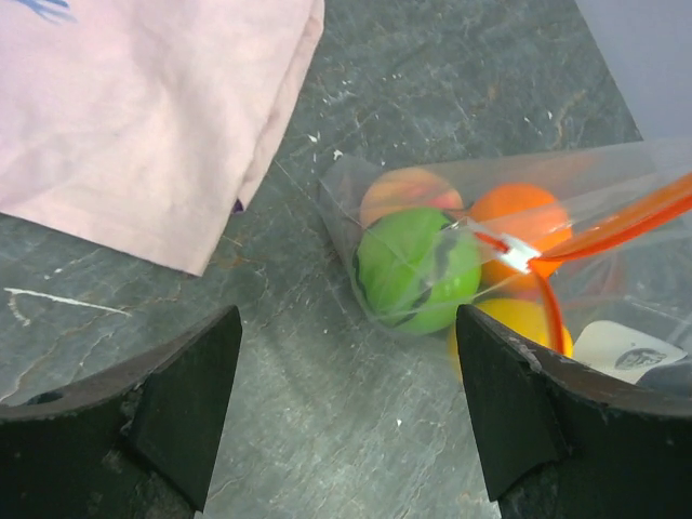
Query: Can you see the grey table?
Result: Yes.
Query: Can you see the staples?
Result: No.
